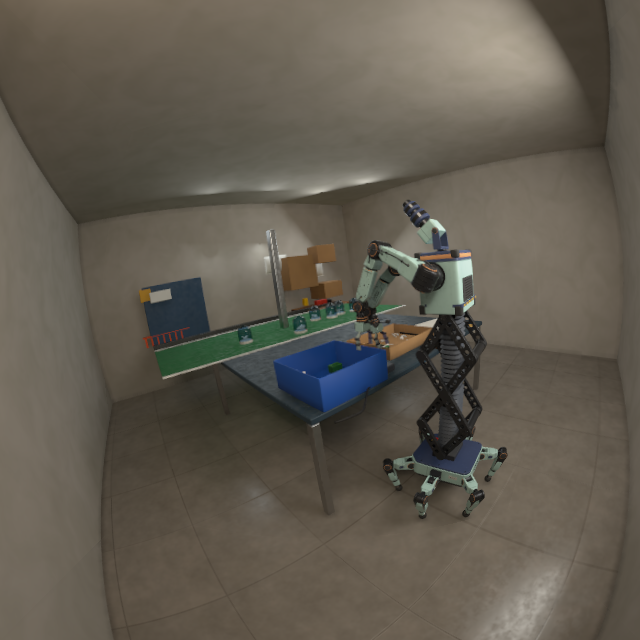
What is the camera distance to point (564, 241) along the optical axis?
2490mm

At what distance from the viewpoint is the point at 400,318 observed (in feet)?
10.15

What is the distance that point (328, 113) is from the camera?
1.85 m

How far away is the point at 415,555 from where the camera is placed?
98.2 cm

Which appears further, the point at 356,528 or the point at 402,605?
the point at 356,528

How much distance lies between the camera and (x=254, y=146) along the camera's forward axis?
7.501 feet

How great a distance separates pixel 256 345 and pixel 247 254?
227.6 cm

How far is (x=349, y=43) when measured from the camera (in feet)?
3.29

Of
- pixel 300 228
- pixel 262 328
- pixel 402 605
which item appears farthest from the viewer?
pixel 300 228

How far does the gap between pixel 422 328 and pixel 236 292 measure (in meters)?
3.16

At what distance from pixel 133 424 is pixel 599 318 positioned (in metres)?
5.93

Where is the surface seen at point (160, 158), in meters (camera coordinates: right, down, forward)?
(-1.492, -1.511, 1.997)

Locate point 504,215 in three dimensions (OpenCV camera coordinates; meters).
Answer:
(2.573, -1.457, 3.096)

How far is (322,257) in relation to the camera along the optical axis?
4.54 meters

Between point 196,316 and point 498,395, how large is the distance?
3.94 meters

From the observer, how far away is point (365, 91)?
1.54 metres

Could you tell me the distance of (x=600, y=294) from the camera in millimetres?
2211

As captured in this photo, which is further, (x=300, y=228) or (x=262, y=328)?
(x=300, y=228)

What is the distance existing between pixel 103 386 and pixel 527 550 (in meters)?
4.62

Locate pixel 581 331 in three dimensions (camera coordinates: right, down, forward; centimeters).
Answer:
(344.1, 15.1, 250.9)

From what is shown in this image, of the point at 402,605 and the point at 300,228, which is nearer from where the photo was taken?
the point at 402,605

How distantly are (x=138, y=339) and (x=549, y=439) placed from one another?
4.92 m

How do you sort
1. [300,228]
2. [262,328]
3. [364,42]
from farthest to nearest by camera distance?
[300,228] → [262,328] → [364,42]
